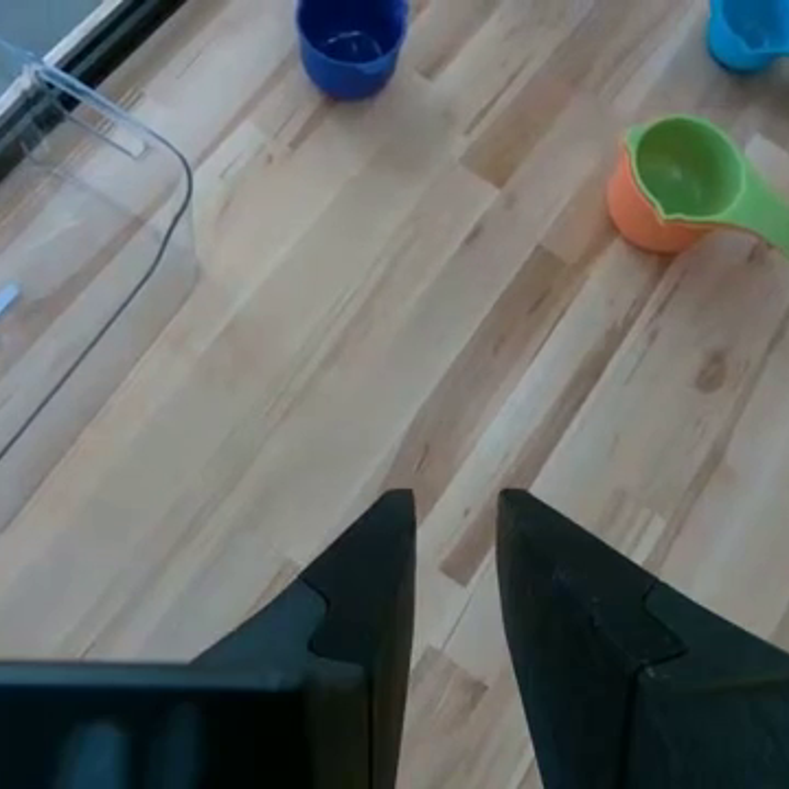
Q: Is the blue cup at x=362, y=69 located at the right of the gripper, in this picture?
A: No.
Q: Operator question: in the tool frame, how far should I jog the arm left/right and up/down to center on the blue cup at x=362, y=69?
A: Left: 3.6 cm, up: 10.3 cm.
